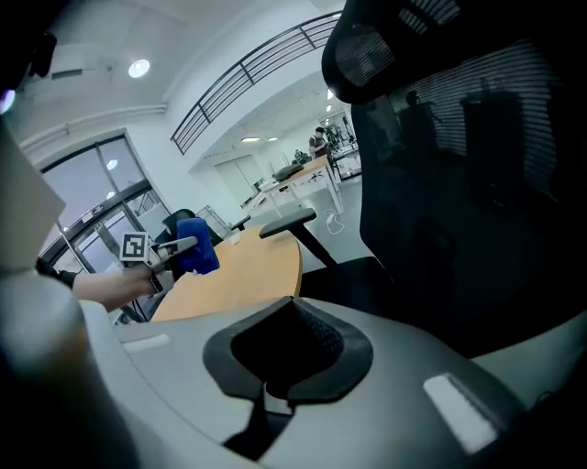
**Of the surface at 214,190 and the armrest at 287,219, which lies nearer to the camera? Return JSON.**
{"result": "armrest at 287,219"}

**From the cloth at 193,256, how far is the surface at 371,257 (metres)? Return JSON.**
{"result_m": 0.64}

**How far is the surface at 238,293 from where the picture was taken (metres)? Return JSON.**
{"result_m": 0.43}

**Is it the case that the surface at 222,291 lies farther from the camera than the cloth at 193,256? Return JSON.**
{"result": true}

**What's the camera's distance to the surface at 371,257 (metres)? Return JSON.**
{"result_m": 0.54}

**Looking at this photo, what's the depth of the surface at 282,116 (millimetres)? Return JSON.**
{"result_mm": 4023}

